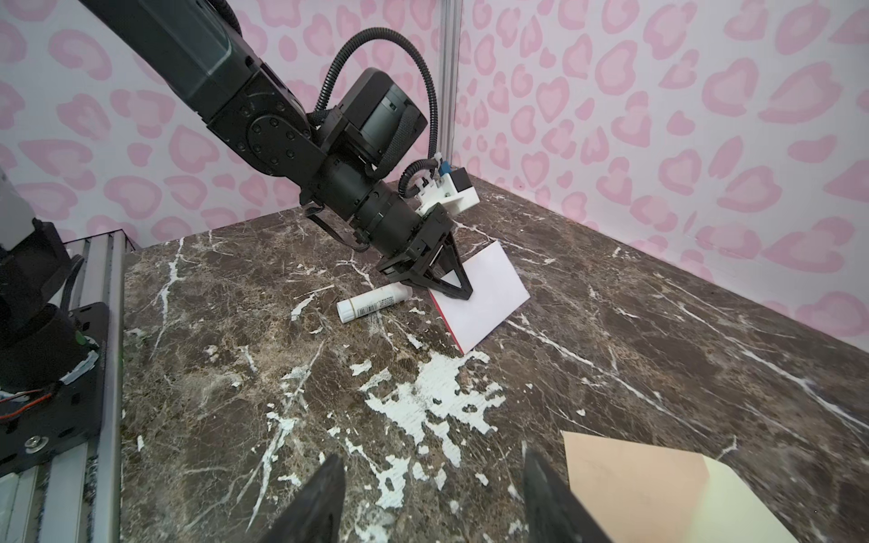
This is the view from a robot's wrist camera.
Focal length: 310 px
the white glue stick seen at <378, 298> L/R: left
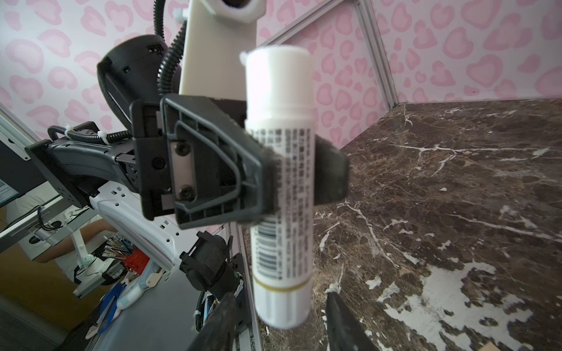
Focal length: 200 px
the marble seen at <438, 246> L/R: right
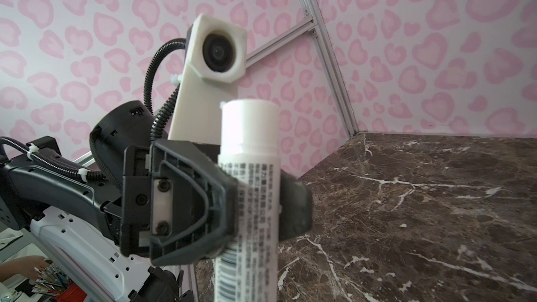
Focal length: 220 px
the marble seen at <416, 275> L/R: right
